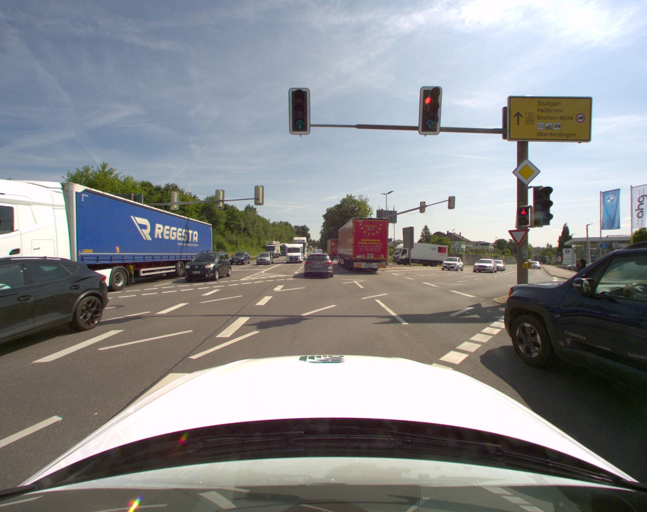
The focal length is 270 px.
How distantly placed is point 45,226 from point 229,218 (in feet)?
233

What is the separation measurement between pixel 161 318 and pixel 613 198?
36.7m

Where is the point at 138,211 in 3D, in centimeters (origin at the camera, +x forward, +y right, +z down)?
(1312, -901, -214)

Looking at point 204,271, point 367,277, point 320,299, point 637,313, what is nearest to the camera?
point 637,313

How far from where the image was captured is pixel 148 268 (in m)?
14.7

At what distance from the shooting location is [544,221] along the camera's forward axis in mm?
8109

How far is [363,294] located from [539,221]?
223 inches

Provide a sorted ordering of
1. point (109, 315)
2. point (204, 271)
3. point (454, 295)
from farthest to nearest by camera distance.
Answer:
1. point (204, 271)
2. point (454, 295)
3. point (109, 315)

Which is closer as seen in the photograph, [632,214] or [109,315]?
[109,315]

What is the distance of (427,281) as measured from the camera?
15.1 metres

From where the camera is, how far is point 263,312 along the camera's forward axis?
22.8 ft

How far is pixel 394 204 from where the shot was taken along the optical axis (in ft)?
197

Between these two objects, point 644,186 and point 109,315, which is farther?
point 644,186

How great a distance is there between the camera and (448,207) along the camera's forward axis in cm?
2256

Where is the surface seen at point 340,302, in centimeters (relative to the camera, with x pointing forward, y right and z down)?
(823, 50, 137)

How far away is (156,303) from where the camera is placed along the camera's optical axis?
8.37 metres

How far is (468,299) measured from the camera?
9.25m

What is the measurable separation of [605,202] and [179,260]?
3738 centimetres

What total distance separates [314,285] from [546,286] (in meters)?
9.37

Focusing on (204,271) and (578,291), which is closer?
(578,291)

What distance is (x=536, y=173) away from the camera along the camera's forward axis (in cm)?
835

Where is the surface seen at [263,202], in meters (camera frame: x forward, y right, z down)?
(18.63, -4.11, -3.62)

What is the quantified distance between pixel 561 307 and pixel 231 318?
229 inches
